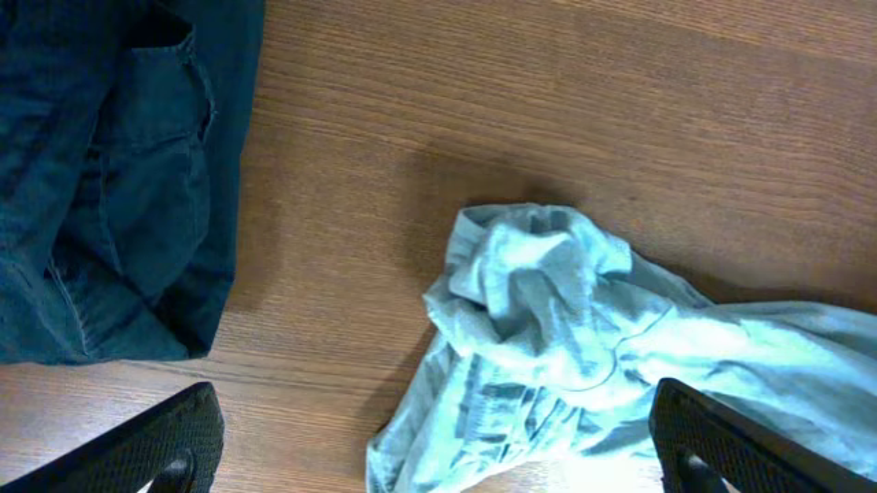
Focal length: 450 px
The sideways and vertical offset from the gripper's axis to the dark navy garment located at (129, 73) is 13 cm to the left and 6 cm up.
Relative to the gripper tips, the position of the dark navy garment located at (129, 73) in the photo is higher.
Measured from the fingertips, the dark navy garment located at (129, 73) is 19 cm away.
